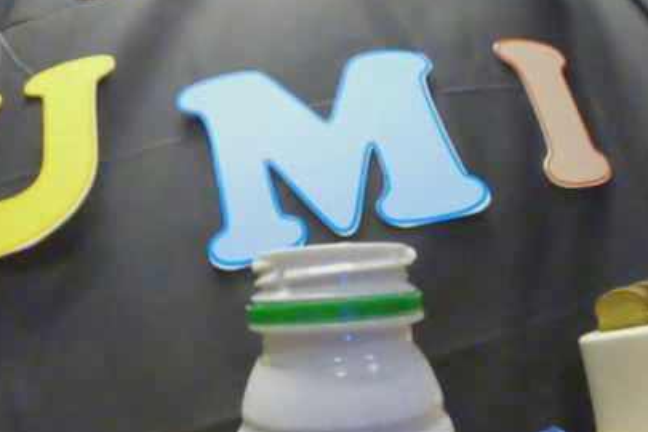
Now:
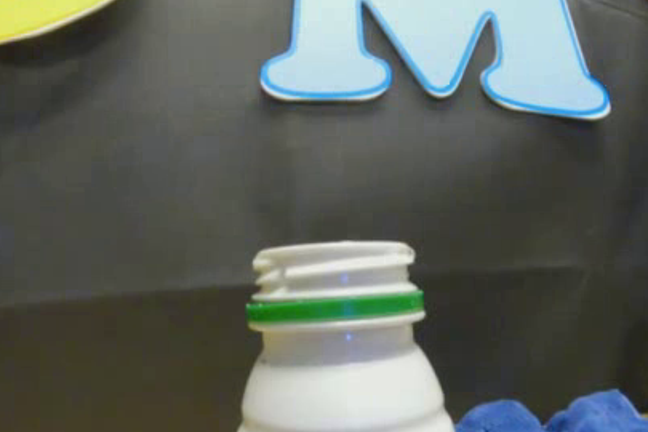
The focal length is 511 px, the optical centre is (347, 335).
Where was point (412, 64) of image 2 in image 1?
[319, 213]
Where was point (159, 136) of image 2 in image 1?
[144, 314]
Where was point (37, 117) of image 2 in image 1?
[50, 312]
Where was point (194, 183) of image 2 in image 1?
[179, 345]
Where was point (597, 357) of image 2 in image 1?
[537, 405]
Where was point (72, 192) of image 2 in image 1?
[93, 366]
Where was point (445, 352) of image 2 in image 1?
hidden
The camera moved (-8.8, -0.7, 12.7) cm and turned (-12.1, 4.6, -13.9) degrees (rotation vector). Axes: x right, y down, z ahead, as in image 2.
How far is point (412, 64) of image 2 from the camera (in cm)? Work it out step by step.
Match in image 1: (319, 213)
Lens distortion: too large to triangulate
Estimated depth ≈ 41.5 cm
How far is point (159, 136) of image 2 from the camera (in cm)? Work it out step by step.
Match in image 1: (144, 314)
Lens distortion: too large to triangulate
Estimated depth ≈ 38.9 cm
